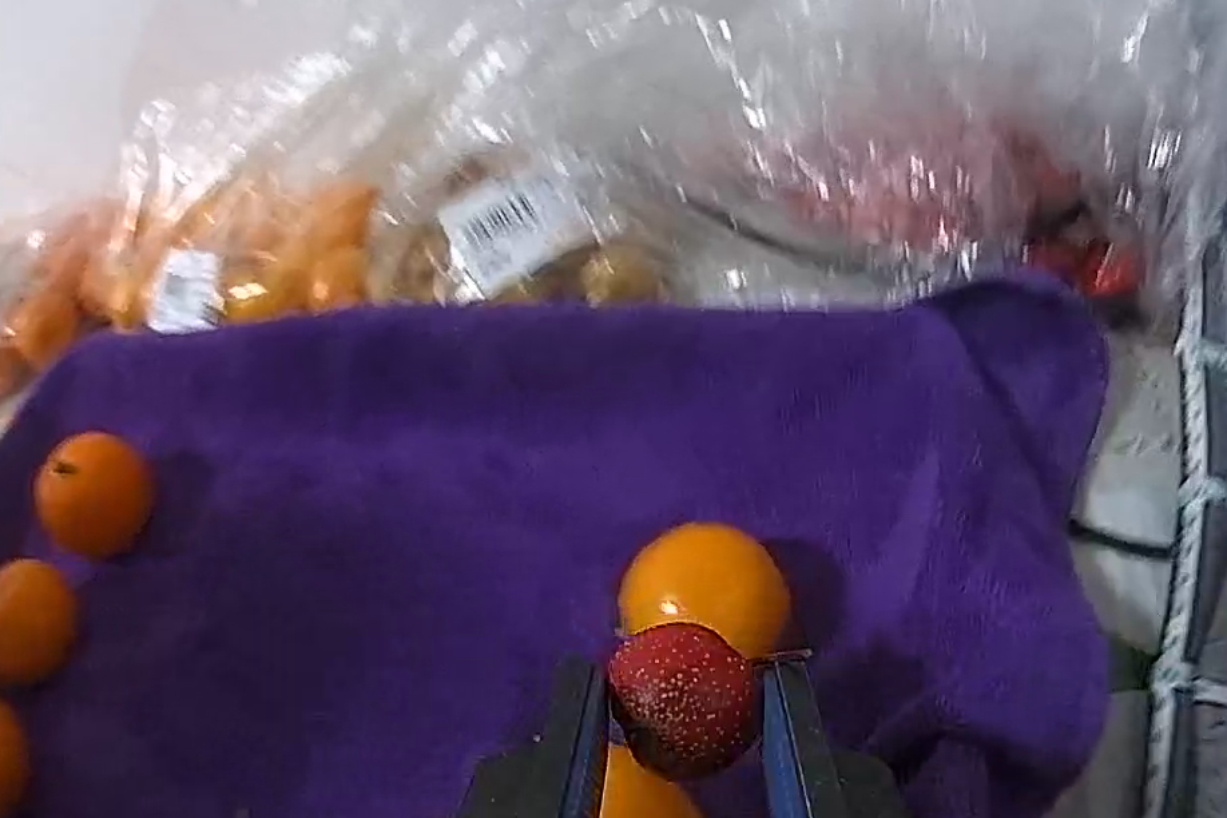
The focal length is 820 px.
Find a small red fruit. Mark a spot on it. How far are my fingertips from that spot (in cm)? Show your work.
Where the fingertips would meet: pixel (689, 703), depth ≈ 12.9 cm
Small red fruit: pixel (685, 698), depth ≈ 11.3 cm
Ahead = object depth − fingertip depth = 11.3 − 12.9 = -1.6 cm
Right of the fingertips ≈ -0.1 cm
Down from the fingertips ≈ -0.5 cm
Total distance = √(ahead² + right² + down²) = √((-1.6)² + (-0.1)² + (-0.5)²) = 1.7 cm
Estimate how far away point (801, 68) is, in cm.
22.9
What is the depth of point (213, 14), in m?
0.271
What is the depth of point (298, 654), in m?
0.194
